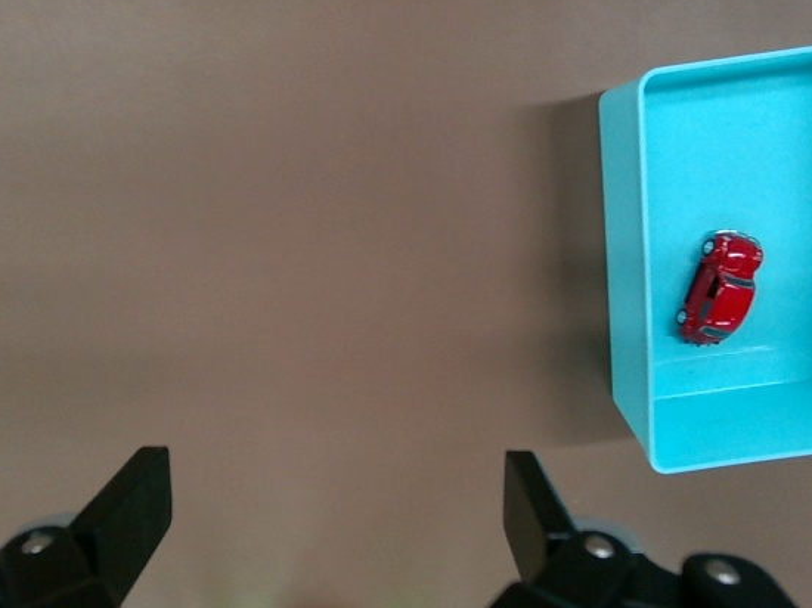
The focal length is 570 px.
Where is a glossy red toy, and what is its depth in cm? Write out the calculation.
Position in the image: (719, 298)
Opposite edges: (701, 344), (742, 233)
Apparent size = sqrt((742 - 701)^2 + (344 - 233)^2) = 118 px
Real size: about 10.7 cm
Depth = focal length * real size / apparent size = 570 * 10.7 / 118 = 51.7 cm
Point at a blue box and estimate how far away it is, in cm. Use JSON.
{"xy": [735, 142], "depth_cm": 50.3}
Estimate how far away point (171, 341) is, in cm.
54.4
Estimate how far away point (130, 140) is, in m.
0.501
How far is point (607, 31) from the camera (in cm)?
48.2
